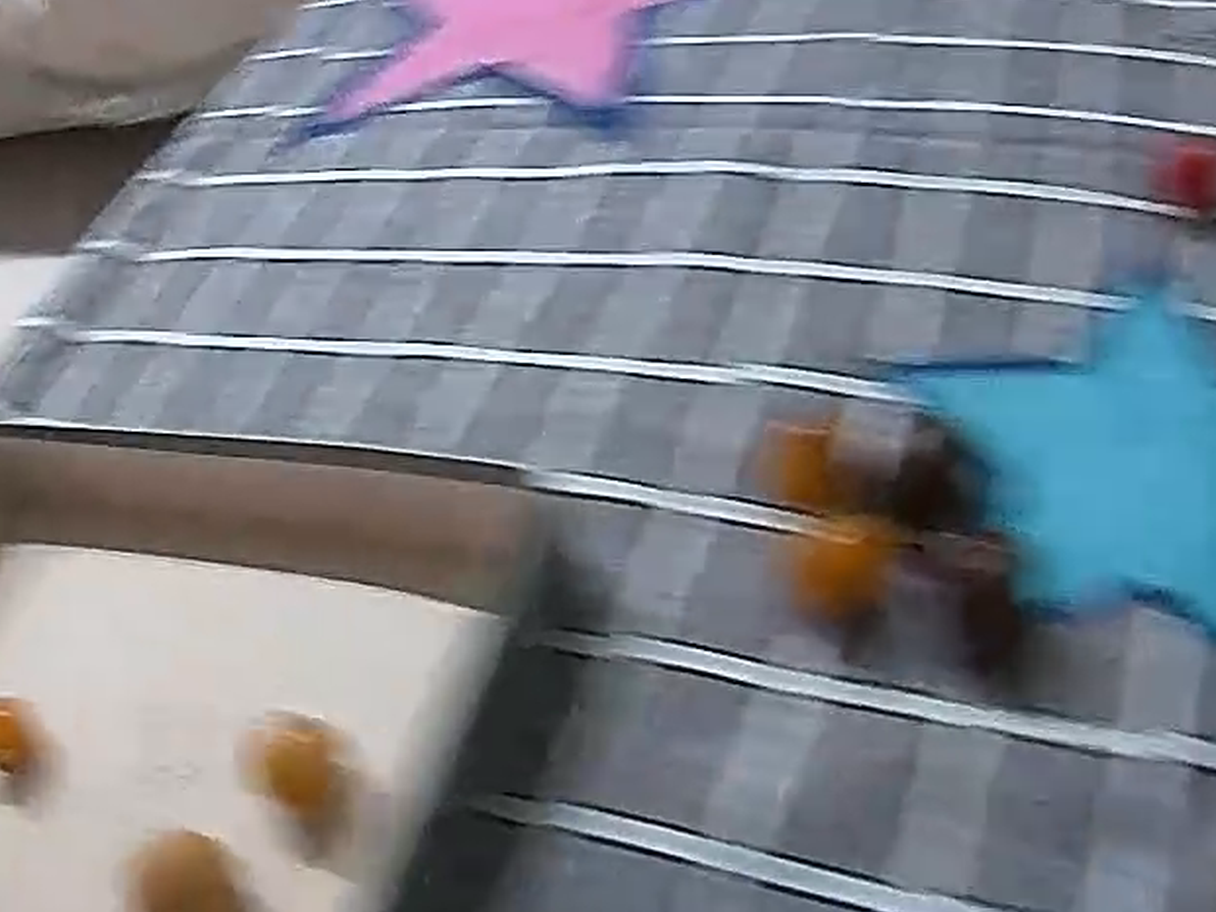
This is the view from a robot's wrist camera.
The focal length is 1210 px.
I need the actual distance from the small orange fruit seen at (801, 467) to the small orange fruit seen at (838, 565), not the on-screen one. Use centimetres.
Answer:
3
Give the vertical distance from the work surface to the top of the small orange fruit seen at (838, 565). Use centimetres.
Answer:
2
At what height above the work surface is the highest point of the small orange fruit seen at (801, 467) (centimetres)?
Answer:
2
